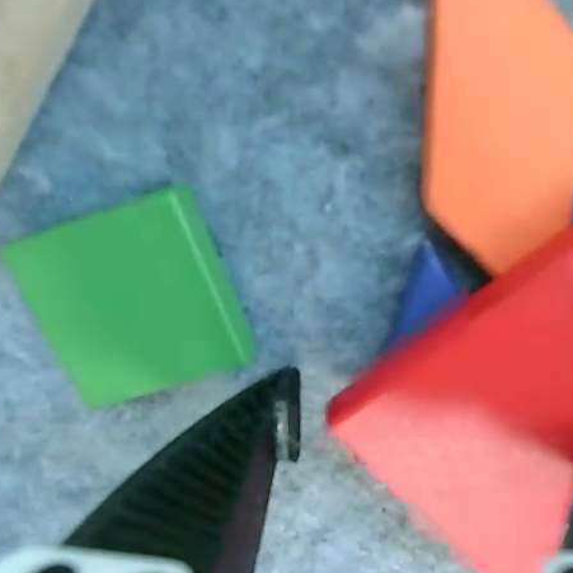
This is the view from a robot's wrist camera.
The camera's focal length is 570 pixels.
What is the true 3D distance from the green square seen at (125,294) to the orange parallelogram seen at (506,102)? 0.072 m.
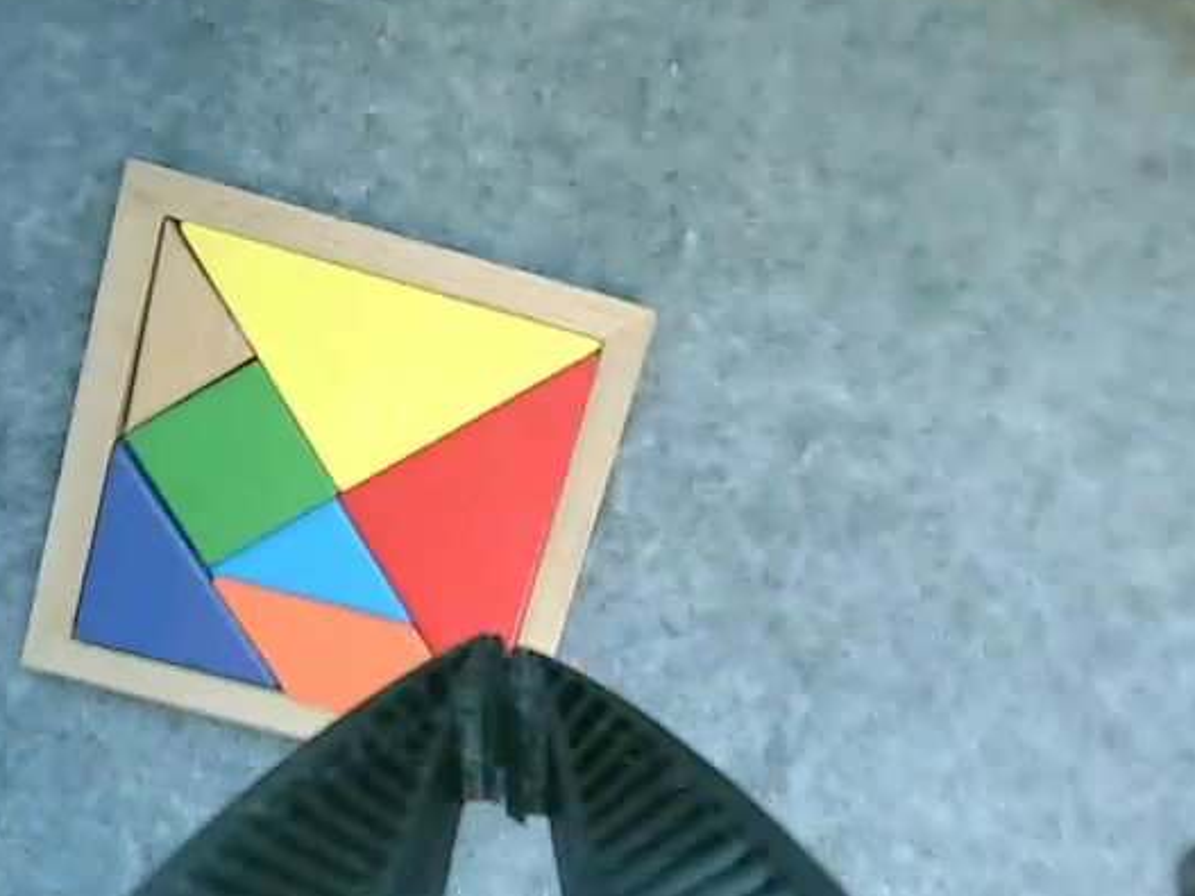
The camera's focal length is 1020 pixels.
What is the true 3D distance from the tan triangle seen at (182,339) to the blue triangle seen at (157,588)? 0.057 m.
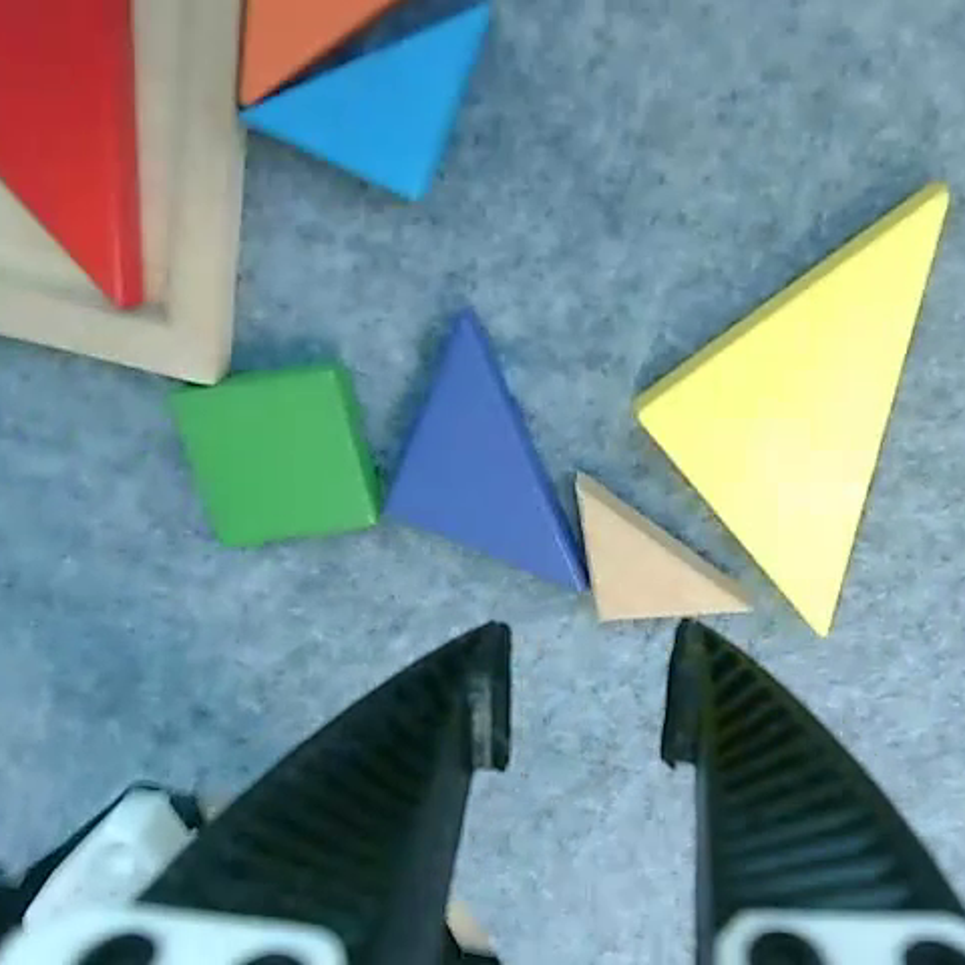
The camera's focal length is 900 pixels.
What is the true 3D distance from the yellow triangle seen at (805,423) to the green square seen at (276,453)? 0.107 m.
